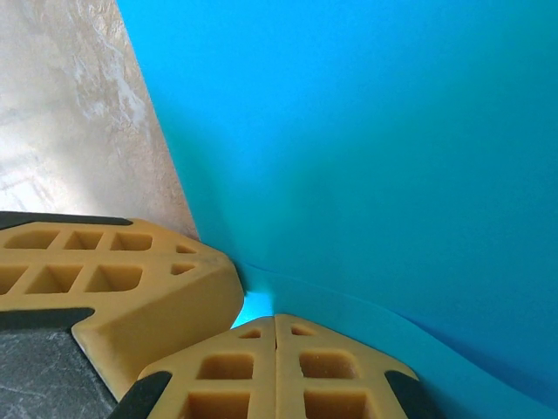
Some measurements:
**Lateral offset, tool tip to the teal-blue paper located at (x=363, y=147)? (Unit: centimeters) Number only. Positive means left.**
-1.3

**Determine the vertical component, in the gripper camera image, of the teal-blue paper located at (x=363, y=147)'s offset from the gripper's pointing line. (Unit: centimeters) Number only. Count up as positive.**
5.7

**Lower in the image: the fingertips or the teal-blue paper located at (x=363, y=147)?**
the fingertips

